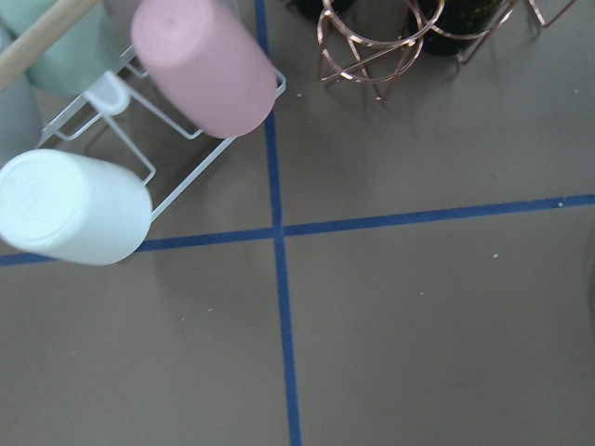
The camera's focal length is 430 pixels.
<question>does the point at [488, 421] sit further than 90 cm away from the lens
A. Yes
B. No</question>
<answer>B</answer>
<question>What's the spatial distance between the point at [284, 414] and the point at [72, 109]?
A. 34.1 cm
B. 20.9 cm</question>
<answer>A</answer>
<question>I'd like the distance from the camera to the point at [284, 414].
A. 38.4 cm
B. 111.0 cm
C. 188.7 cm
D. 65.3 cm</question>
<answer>A</answer>
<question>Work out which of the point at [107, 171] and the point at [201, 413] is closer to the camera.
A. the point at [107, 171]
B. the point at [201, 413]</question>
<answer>A</answer>
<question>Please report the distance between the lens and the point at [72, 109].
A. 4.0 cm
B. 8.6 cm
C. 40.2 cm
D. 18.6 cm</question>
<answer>C</answer>
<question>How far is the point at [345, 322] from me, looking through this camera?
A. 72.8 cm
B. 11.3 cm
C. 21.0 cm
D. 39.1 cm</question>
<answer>D</answer>
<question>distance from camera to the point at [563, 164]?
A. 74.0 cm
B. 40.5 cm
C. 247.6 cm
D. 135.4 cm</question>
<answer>B</answer>
